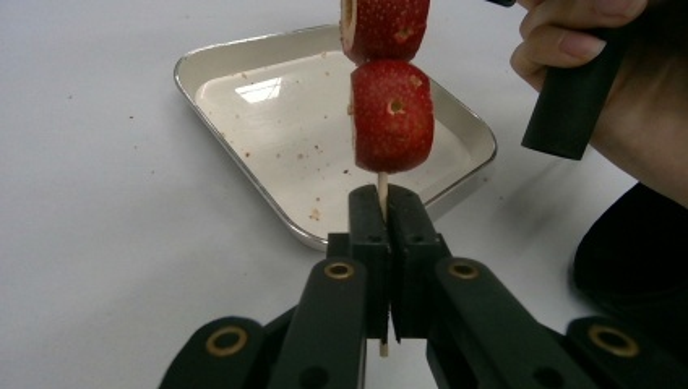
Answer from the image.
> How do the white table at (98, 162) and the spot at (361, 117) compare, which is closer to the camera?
spot at (361, 117)
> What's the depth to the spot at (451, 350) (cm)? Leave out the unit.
7
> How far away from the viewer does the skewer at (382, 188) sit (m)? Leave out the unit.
0.10
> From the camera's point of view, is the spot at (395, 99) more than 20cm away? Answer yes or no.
No.
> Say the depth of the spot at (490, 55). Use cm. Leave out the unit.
33
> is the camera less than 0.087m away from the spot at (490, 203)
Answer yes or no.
No.
